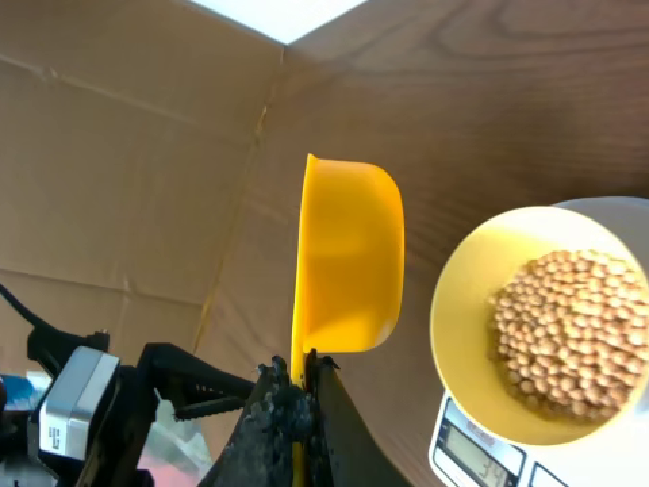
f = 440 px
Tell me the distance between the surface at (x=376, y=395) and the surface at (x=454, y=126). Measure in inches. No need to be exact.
I get 11 inches.

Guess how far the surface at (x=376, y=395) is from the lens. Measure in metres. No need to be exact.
Maybe 0.43 metres.

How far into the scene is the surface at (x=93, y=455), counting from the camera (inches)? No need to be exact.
Close to 9 inches.

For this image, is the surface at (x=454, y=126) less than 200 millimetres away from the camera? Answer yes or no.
no

